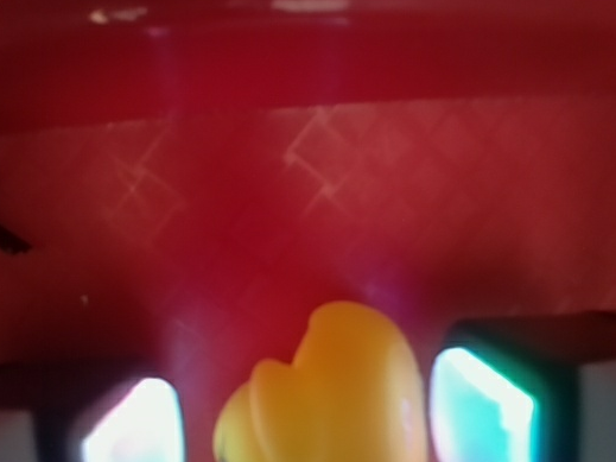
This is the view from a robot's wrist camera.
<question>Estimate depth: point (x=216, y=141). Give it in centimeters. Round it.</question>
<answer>8 centimeters.</answer>
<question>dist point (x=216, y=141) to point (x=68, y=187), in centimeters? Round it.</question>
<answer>3 centimeters.</answer>
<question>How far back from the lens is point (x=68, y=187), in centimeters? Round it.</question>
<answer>8 centimeters.</answer>
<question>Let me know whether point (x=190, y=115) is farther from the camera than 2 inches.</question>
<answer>Yes.</answer>
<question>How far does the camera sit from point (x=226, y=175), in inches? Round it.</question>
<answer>3 inches.</answer>
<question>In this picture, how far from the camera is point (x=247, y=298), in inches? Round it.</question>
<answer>3 inches.</answer>
